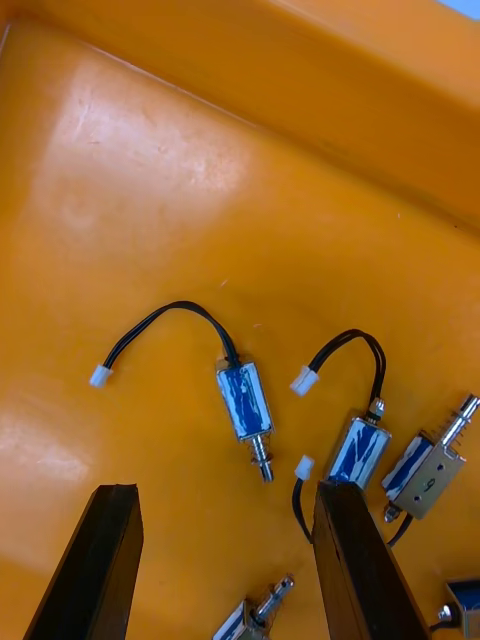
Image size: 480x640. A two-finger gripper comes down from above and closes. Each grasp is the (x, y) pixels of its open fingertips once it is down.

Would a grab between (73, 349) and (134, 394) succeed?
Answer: Yes

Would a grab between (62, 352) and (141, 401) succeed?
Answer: Yes

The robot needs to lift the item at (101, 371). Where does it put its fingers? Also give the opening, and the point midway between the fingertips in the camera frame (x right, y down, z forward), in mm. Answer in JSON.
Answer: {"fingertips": [[50, 337], [165, 393]], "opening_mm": 51, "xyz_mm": [-49, 22, 158]}

